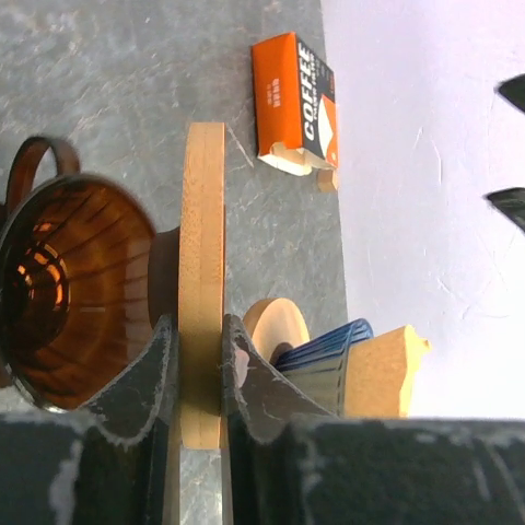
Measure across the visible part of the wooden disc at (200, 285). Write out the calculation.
Actual size ≈ 1.2 cm
Opposite edges: (179, 285), (224, 286)
Apparent size = √((224 − 179)² + (286 − 285)²) = 45 px
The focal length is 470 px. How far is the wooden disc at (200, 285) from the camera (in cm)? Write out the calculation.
Depth = focal length × actual size ÷ apparent size = 470 × 1.2 ÷ 45 = 12.5 cm
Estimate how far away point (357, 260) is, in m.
0.871
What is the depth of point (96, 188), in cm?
21.4
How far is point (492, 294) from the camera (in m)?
0.771
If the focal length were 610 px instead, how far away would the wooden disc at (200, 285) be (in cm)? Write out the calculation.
Depth = focal length × actual size ÷ apparent size = 610 × 1.2 ÷ 45 = 16.3 cm
